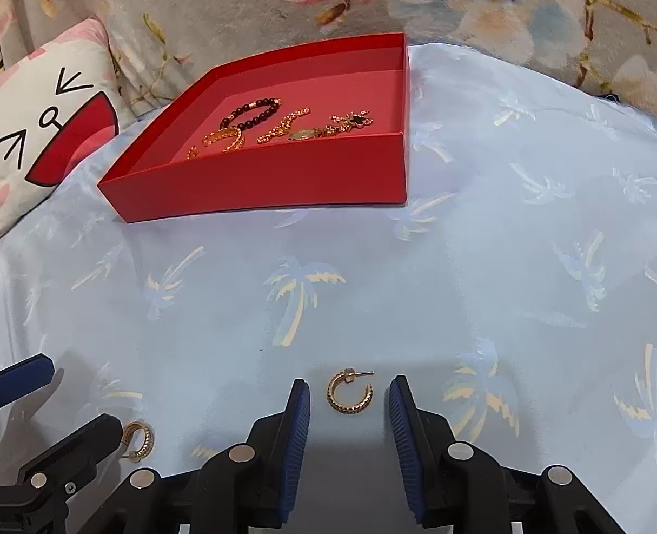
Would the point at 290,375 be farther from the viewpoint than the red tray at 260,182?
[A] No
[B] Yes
A
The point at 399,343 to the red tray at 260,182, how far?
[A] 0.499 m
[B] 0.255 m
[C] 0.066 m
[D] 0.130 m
D
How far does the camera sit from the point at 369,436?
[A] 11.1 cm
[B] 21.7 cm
A
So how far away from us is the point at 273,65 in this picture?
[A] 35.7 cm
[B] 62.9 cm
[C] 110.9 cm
A
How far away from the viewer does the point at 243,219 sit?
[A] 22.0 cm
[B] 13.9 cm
A
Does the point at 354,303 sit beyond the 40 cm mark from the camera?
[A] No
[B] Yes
A
